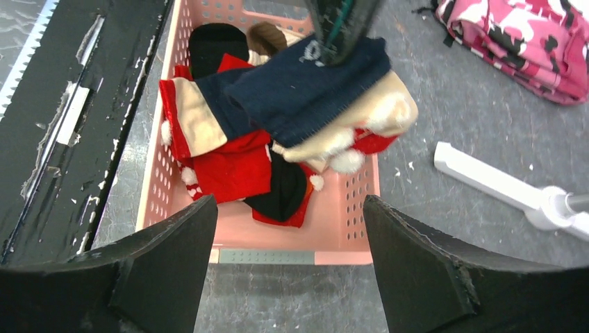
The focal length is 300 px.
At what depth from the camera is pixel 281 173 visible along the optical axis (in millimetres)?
334

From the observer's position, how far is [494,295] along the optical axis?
0.175 feet

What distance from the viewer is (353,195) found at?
33.2 cm

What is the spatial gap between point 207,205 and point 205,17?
12.15 inches

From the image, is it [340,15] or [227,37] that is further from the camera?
[227,37]

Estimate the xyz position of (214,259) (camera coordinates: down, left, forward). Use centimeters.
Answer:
(7.3, 6.2, 23.7)

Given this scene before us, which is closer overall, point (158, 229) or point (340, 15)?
point (158, 229)

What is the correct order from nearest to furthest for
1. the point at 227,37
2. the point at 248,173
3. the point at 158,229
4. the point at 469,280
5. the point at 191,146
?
the point at 469,280, the point at 158,229, the point at 191,146, the point at 248,173, the point at 227,37

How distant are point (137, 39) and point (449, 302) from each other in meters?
0.424

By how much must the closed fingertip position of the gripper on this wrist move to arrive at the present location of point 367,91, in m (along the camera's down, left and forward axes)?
(-0.054, -0.038, -0.004)

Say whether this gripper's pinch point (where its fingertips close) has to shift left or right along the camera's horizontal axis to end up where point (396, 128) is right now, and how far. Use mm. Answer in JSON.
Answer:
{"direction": "right", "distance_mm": 56}

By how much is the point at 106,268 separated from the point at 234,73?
0.978 feet

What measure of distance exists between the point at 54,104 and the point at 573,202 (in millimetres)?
627

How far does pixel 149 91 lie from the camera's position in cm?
35.6

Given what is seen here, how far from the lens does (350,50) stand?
0.463 ft

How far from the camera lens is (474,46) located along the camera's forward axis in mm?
485

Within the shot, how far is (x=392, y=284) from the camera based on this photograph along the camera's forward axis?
107mm

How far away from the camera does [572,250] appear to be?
41.7cm

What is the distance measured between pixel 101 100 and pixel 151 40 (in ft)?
0.324

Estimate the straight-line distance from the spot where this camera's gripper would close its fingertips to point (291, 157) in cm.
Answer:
2.2

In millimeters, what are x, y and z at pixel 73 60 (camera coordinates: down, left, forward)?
(-123, 252, 342)

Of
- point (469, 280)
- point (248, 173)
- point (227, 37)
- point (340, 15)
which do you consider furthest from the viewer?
point (227, 37)

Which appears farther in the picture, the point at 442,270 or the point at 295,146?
the point at 295,146

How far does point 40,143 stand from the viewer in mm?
309

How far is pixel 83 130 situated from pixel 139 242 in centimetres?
30.8

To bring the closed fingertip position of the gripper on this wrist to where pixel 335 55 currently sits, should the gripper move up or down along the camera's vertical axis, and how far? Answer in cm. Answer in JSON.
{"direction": "up", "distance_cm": 7.1}

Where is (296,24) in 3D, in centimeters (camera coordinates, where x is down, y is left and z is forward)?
(-17.8, -0.4, 37.2)
